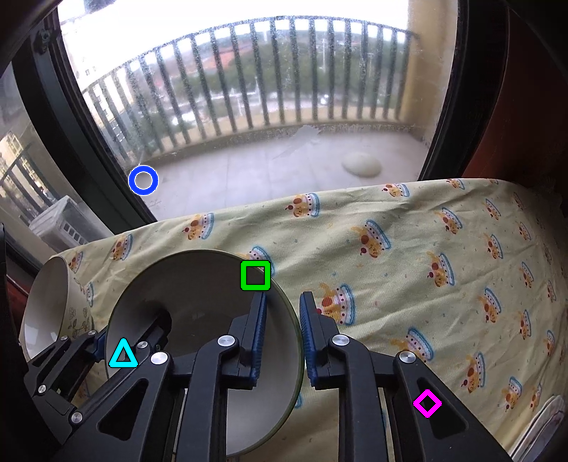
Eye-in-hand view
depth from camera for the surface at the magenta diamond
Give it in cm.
The surface at the magenta diamond sits about 5 cm away.

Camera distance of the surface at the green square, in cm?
Depth: 13 cm.

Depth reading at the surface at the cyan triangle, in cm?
Close to 10 cm.

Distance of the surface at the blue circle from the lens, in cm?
Around 40 cm.

